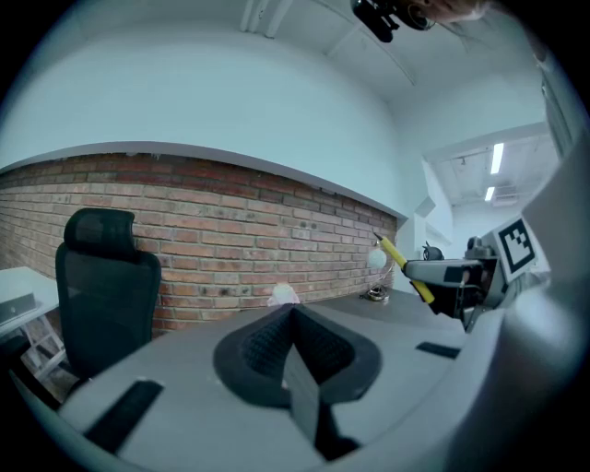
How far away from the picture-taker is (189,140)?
38.3 cm

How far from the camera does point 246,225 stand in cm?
61.6

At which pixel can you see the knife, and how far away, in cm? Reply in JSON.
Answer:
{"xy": [392, 251], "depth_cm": 18.3}

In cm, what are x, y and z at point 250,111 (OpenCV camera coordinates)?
(-19.5, -55.7, 48.3)

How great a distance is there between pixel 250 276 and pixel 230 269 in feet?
0.306

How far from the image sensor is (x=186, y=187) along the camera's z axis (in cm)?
49.6

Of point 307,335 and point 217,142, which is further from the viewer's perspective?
point 217,142

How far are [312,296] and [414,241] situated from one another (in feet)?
3.676

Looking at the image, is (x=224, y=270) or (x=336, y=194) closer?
(x=224, y=270)

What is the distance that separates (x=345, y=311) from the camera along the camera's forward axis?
25.48 inches

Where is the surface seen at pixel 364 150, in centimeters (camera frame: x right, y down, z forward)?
(49.5, -59.8, 82.9)

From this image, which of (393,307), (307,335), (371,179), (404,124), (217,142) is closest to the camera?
(307,335)

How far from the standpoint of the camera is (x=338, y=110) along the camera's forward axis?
73.9 cm

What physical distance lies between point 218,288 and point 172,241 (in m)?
0.281

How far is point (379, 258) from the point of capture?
786 millimetres

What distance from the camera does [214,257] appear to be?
54.7cm

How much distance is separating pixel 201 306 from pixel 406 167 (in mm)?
1989

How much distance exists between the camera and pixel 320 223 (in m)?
0.801
